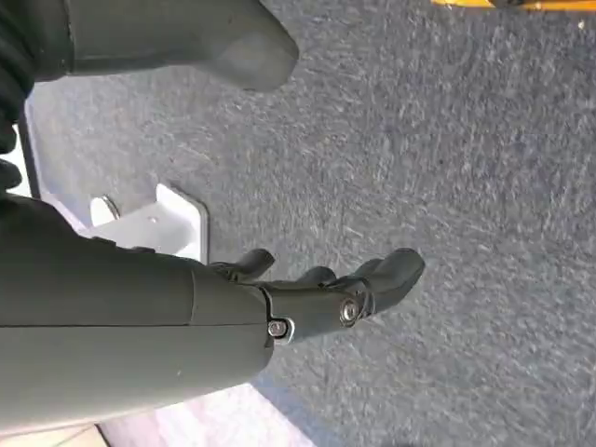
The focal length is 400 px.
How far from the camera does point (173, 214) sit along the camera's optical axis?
1.360m

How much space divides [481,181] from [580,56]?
0.687 feet

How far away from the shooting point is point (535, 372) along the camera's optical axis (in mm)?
652

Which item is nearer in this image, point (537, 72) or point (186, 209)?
point (537, 72)

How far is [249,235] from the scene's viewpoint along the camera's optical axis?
1138 millimetres

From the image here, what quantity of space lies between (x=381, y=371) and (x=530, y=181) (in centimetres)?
53.5

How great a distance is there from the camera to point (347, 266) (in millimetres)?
899

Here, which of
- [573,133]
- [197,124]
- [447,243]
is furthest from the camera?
[197,124]

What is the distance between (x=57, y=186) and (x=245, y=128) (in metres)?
1.888

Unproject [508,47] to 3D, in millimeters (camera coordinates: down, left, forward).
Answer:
(-250, -299, 559)

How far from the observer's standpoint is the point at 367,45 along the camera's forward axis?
72.1 centimetres

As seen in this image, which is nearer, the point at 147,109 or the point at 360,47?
the point at 360,47

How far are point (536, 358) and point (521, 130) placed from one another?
1.211 ft

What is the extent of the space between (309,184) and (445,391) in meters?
0.517

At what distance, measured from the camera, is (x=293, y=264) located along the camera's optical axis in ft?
3.377

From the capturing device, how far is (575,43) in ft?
1.650

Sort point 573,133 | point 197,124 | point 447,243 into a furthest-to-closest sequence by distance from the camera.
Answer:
1. point 197,124
2. point 447,243
3. point 573,133

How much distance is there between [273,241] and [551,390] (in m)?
0.681

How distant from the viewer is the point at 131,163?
1566 millimetres

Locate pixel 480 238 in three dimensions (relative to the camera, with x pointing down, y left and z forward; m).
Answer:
(0.026, -0.303, 0.659)

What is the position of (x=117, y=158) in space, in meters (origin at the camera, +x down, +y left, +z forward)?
(-0.262, 0.730, 1.655)

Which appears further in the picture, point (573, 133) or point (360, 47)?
point (360, 47)

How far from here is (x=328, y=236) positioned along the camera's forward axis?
91.5cm
